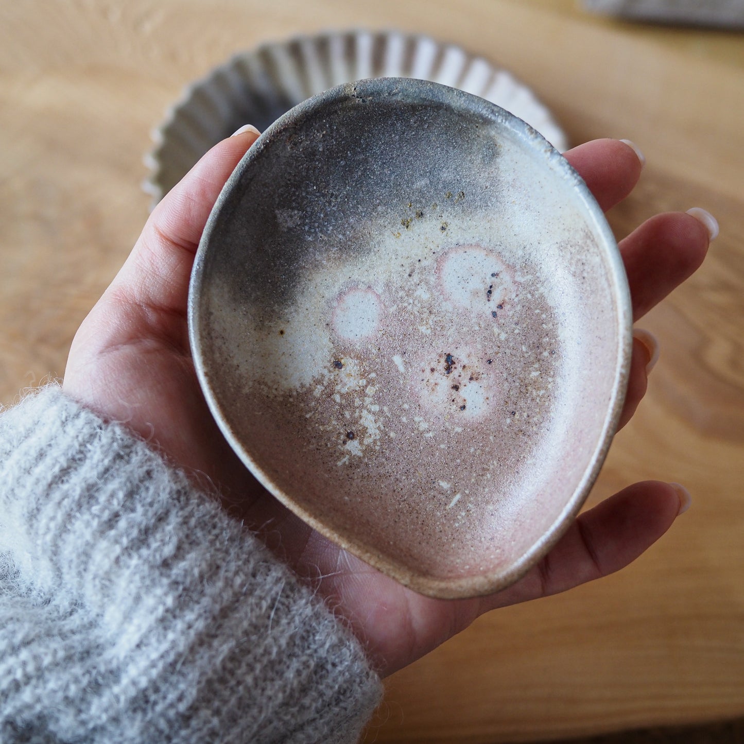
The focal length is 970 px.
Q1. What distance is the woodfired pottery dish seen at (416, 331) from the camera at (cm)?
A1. Around 21.3 cm.

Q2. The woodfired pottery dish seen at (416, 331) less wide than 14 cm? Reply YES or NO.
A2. YES.

